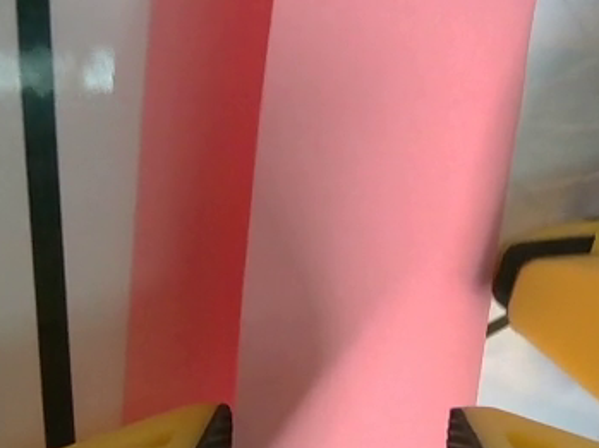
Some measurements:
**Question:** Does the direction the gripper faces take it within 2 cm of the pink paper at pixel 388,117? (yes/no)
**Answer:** no

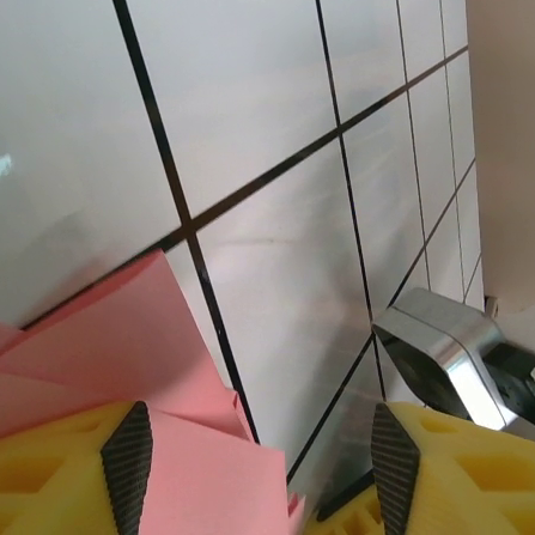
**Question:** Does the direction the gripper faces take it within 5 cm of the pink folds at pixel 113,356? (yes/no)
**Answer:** yes

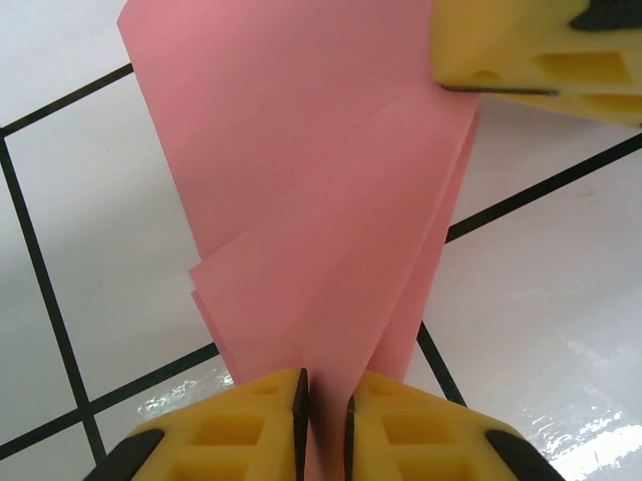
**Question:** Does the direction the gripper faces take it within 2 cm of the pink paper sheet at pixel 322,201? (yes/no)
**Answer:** no

